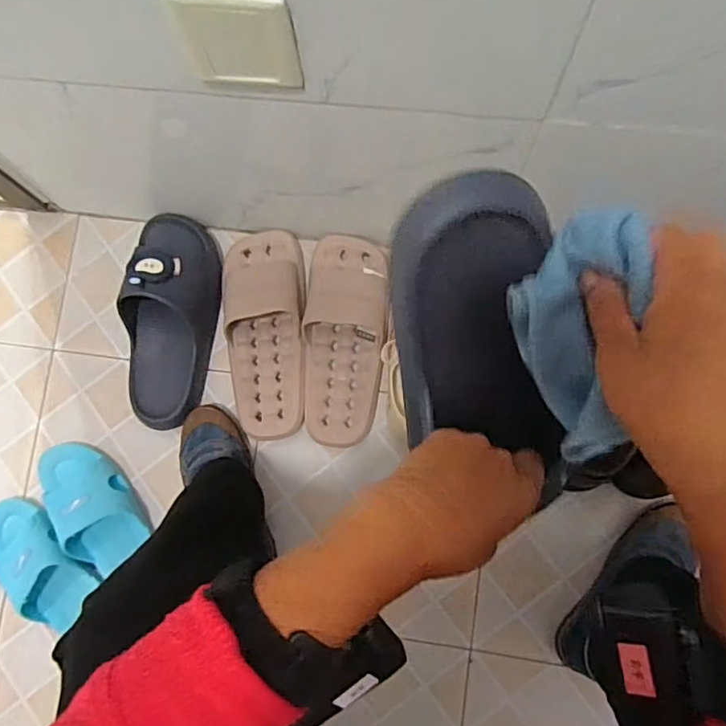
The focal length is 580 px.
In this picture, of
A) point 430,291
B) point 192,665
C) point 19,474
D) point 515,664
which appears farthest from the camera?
point 19,474

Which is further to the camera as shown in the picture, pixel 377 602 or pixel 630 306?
pixel 630 306

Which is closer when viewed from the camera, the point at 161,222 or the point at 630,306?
the point at 630,306

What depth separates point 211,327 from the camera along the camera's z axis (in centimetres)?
77.6

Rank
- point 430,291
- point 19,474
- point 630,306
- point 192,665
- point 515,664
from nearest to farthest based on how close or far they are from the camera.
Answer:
point 192,665 < point 630,306 < point 430,291 < point 515,664 < point 19,474

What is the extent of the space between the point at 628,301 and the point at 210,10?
1.143ft

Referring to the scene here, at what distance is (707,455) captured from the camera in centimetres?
23.4

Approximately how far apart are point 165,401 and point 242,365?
109 millimetres

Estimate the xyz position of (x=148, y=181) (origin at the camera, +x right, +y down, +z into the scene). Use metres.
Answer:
(-0.302, -0.252, 0.823)

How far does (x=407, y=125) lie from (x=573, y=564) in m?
0.591

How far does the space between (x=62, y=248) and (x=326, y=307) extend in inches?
15.71

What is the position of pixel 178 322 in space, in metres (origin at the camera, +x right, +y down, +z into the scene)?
(-0.234, -0.049, 0.728)

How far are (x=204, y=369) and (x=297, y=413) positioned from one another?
141 mm

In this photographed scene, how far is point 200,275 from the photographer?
765mm

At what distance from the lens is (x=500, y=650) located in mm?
692

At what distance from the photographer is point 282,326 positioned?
2.548 ft

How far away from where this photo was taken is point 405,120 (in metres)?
0.774

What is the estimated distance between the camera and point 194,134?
2.537 ft

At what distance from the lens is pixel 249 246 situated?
794 millimetres

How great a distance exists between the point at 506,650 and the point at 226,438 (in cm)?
43.6

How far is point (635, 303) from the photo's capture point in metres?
0.278

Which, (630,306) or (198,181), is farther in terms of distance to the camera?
(198,181)

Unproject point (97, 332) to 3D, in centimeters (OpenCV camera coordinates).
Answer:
(-37.2, -4.0, 80.2)
